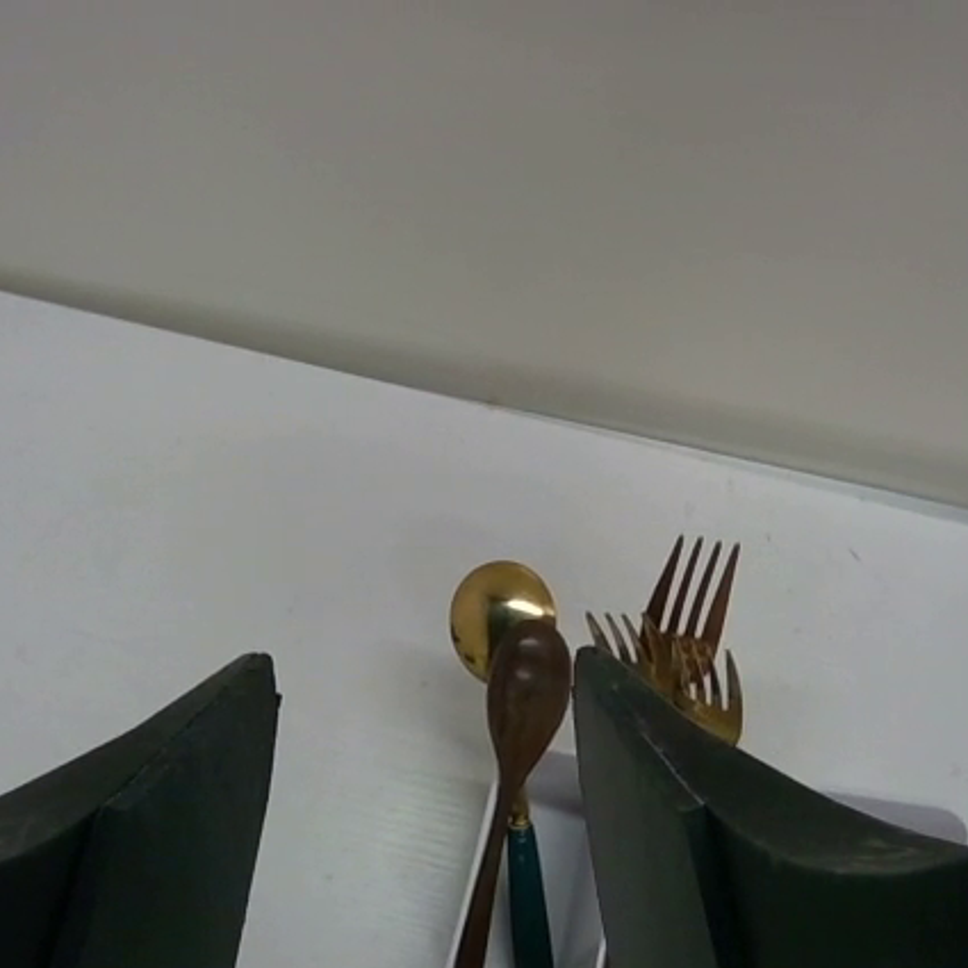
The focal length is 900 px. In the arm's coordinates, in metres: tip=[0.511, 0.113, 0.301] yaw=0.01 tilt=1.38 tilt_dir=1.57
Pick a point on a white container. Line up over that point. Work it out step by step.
White container: at (554, 791)
Where the gripper would land: (418, 906)
Error right in the picture ≈ 0.060 m
Error up in the picture ≈ 0.047 m
Picture right, in the arm's axes = (cos(yaw), sin(yaw)) = (cos(0.01), sin(0.01)) = (1.000, 0.010)
Picture up, in the arm's axes = (-sin(yaw), cos(yaw)) = (-0.010, 1.000)
Move = error right × picture right + error up × picture up = 0.060 × (1.000, 0.010) + 0.047 × (-0.010, 1.000) = (0.060, 0.048) m
Target = tip + move = (0.511, 0.113) + (0.060, 0.048) = (0.571, 0.161) m
Distance to move = √(0.060² + 0.048²) = 0.077 m
Lined up to begin with (within 0.02 m)? 0.077 ≥ 0.02, so no
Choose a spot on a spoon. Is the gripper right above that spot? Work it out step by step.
Spoon: at (529, 684)
Where the gripper would land: (418, 906)
Error right in the picture ≈ 0.040 m
Error up in the picture ≈ 0.061 m
Picture right, in the arm's axes = (cos(yaw), sin(yaw)) = (cos(0.01), sin(0.01)) = (1.000, 0.010)
Picture up, in the arm's axes = (-sin(yaw), cos(yaw)) = (-0.010, 1.000)
Move = error right × picture right + error up × picture up = 0.040 × (1.000, 0.010) + 0.061 × (-0.010, 1.000) = (0.039, 0.061) m
Target = tip + move = (0.511, 0.113) + (0.039, 0.061) = (0.550, 0.174) m
Distance to move = √(0.039² + 0.061²) = 0.072 m
Lined up (within 0.02 m)? 0.072 ≥ 0.02, so no
